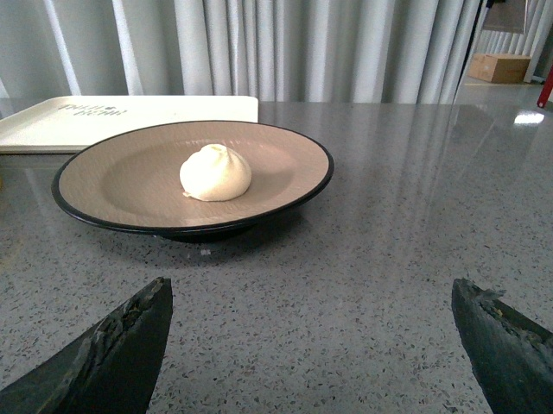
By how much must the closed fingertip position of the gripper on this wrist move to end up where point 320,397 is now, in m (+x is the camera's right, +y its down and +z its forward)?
(0.013, 0.066, 0.061)

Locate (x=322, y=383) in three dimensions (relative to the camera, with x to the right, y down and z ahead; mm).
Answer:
(23, 85, 168)

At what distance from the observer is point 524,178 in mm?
389

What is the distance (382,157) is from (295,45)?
13.62 inches

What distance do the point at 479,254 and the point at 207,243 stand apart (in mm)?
210

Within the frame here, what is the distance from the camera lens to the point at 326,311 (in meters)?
0.208

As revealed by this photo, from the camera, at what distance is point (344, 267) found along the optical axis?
0.245 meters

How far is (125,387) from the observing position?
3.00 inches

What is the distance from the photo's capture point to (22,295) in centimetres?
21.7

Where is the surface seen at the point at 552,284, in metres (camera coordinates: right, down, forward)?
(0.190, 0.050, 0.234)

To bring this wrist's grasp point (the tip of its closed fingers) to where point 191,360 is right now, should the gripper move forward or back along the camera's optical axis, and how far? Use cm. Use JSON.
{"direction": "forward", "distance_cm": 7.7}

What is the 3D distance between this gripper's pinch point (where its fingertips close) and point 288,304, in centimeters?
11.7

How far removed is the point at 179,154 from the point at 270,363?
0.240m

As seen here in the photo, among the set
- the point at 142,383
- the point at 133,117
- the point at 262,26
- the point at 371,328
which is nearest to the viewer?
the point at 142,383

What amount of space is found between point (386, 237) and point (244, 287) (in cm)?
12.6

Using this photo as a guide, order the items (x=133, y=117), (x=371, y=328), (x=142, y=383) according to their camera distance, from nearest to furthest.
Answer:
1. (x=142, y=383)
2. (x=371, y=328)
3. (x=133, y=117)

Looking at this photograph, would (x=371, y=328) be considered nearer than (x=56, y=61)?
Yes

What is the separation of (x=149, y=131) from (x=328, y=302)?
25.3 centimetres

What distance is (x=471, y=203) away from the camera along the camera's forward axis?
335mm

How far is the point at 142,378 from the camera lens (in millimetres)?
83

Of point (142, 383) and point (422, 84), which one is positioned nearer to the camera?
point (142, 383)

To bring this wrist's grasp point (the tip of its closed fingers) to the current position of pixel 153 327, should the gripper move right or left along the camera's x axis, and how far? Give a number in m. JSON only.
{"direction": "left", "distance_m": 0.039}

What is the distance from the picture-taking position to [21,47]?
67.0cm

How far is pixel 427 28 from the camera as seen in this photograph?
62.9 centimetres

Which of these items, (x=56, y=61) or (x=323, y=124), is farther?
(x=56, y=61)

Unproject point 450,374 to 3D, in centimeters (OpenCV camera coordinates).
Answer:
(8.8, 8.3, 17.3)

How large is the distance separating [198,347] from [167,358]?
0.017 m
